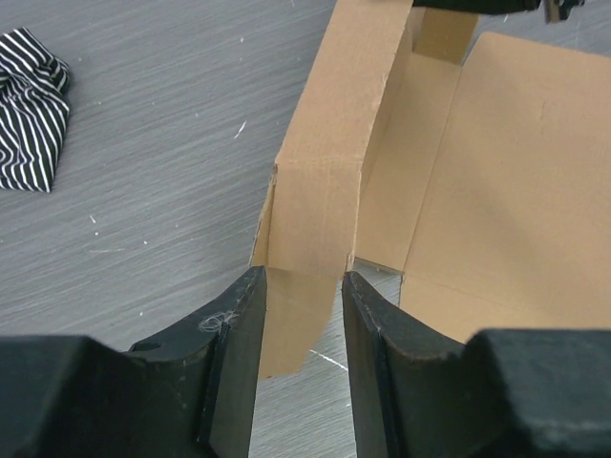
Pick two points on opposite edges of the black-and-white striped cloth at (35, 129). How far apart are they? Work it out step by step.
True span ≈ 15.6 cm
Endpoints: (35, 38), (35, 190)
Span in the image = 190 - 38 = 152 px
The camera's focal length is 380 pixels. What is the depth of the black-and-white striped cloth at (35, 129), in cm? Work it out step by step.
Distance from the camera = focal length · true span / span in the image = 380 · 15.6 / 152 = 39.0 cm
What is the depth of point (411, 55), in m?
0.427
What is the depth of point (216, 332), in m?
0.084
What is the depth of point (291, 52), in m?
0.442
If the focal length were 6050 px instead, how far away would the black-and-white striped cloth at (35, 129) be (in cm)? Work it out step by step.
Distance from the camera = focal length · true span / span in the image = 6050 · 15.6 / 152 = 620.9 cm
